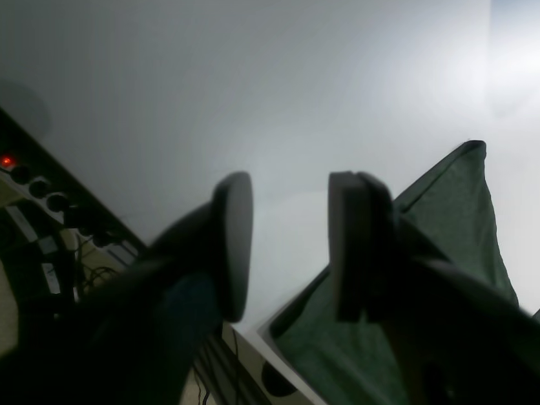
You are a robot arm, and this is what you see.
Input: Need the closer of pixel column 336, row 70 and pixel column 53, row 0 to the camera.
A: pixel column 336, row 70
B: pixel column 53, row 0
Output: B: pixel column 53, row 0
Input: Length of the straight line joining pixel column 168, row 21 and pixel column 336, row 70?
A: 77 mm
B: 46 mm
C: 27 mm
D: 130 mm
Output: D: 130 mm
Input: If I'm looking through this camera, how far away is pixel column 508, row 274?
A: 236 mm
B: 449 mm
Output: B: 449 mm
Input: Which sits further from the lens, pixel column 449, row 53 or pixel column 168, row 21?
A: pixel column 168, row 21
B: pixel column 449, row 53
Output: B: pixel column 449, row 53
Input: how far away is pixel column 385, row 371 from the camera in this shot
A: 238 mm
B: 359 mm
C: 542 mm
D: 157 mm
Output: B: 359 mm
